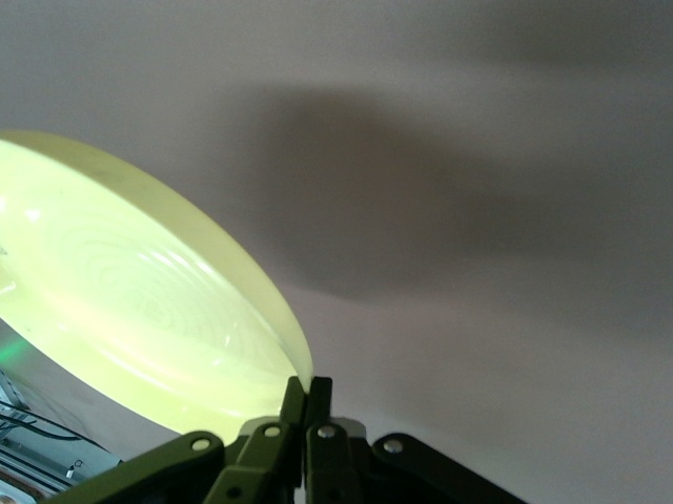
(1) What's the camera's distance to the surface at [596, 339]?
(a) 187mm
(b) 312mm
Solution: b
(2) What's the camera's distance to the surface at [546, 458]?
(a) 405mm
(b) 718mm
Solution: a
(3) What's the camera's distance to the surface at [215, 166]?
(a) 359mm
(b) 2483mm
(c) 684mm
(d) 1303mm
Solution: a
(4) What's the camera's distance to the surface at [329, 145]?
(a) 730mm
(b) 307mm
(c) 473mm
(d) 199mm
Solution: b
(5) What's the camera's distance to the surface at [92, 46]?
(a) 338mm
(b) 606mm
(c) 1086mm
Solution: a
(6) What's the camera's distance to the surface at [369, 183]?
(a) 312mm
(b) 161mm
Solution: a
